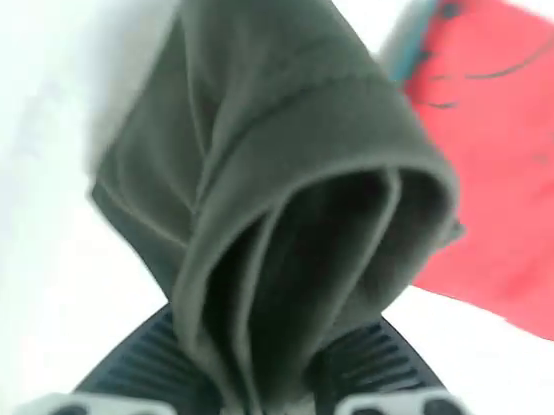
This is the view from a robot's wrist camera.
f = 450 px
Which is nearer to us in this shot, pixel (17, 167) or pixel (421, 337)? pixel (17, 167)
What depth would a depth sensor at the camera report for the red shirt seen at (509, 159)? about 8.4 inches
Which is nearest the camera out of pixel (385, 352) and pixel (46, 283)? pixel (385, 352)
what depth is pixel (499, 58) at about 8.2 inches
